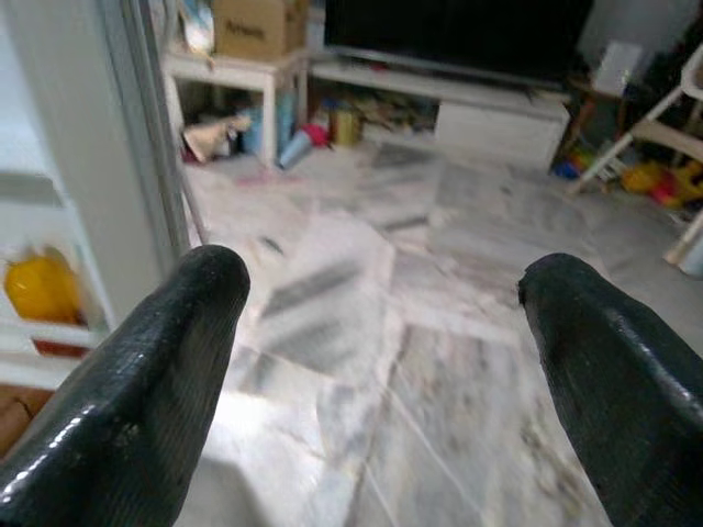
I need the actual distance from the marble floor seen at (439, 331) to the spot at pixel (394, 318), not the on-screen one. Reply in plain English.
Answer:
I'd say 12.5 centimetres.
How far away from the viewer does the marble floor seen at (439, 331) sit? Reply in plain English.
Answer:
I'd estimate 120.8 centimetres.
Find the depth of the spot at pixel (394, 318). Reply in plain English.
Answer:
Maybe 122.8 centimetres.
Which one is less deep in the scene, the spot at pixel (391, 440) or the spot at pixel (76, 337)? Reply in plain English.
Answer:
the spot at pixel (76, 337)
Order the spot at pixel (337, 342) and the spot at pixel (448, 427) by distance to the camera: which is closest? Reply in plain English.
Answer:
I'd say the spot at pixel (448, 427).
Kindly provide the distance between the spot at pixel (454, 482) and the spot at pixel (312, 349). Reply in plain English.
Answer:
Around 43.3 centimetres, point to point.
